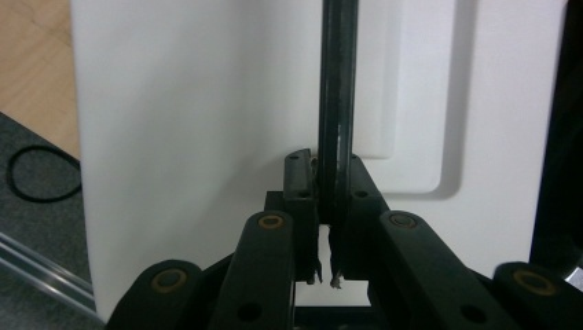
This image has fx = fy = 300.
[request] Find the depth of the point at 29,79. Answer in cm. Leave out the unit.
[reply] 24.1
[request] Is the camera closer to the point at 349,257 than to the point at 52,238? Reply YES or NO.
[reply] YES
[request] Can you tell me whether the point at 24,191 or the point at 21,36 is closer to the camera?
[reply] point at 21,36
[request] Tell me the distance between the camera and the point at 68,193. Answer in cm. Leave out the unit.
[reply] 87.4
[request] How far from the camera would you say the point at 374,211 is? Answer in cm. Leave out the unit.
[reply] 7.9
